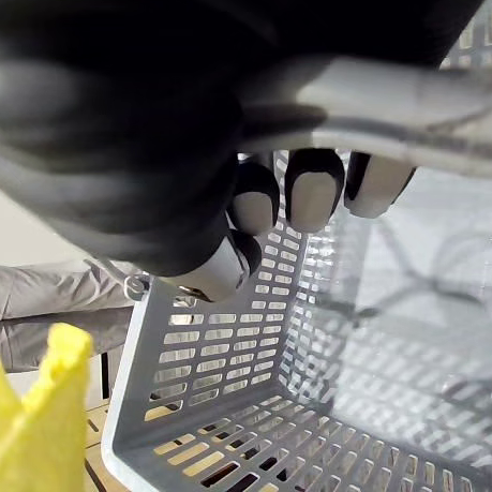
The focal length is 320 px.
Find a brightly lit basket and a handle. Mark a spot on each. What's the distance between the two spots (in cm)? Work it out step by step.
Brightly lit basket: pixel (239, 405), depth ≈ 29.8 cm
Handle: pixel (477, 112), depth ≈ 5.1 cm
Difference in the image plane ≈ 17.4 cm
Depth difference = 29.8 − 5.1 = 24.7 cm
Distance = √(difference in the image plane² + depth difference²) = √(17.4² + 24.7²) = 30.2 cm
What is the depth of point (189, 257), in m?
0.082
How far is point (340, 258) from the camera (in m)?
0.334
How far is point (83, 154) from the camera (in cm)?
4.8
